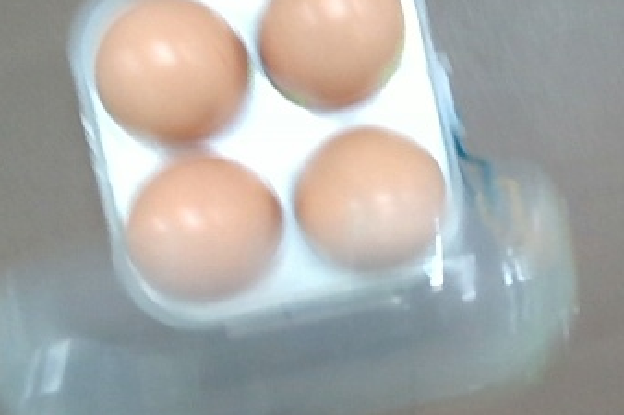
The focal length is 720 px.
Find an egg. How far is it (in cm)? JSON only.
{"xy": [174, 63], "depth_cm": 18.4}
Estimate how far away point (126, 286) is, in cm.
20.8
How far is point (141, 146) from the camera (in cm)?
20.1
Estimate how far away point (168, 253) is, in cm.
19.0
